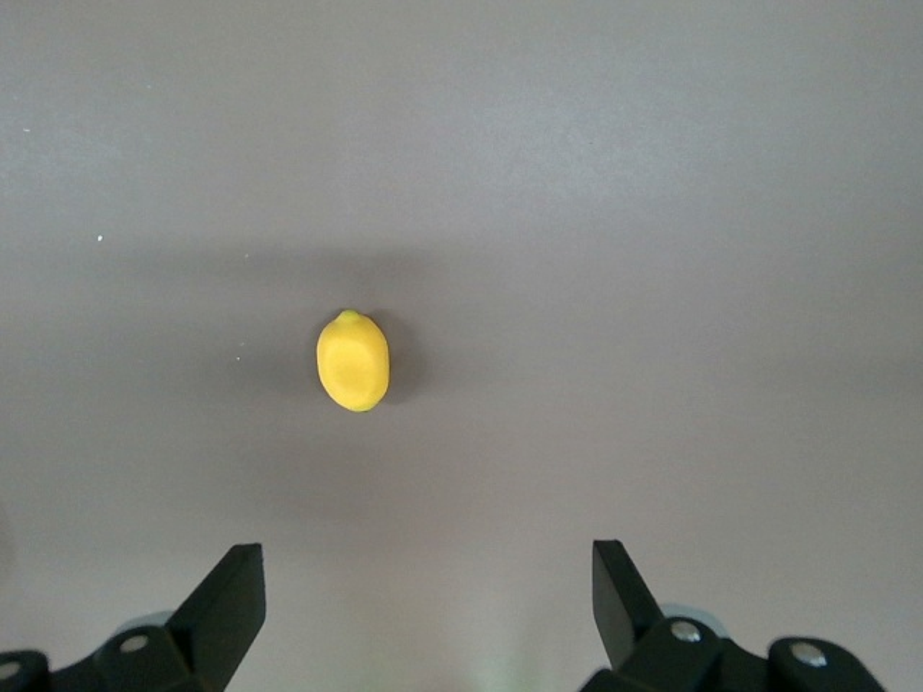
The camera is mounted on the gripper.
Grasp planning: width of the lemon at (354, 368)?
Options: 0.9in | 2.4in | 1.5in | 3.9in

2.4in

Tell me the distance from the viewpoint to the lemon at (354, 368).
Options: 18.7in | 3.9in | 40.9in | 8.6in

18.7in

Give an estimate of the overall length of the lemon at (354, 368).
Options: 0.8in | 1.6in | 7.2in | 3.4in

3.4in

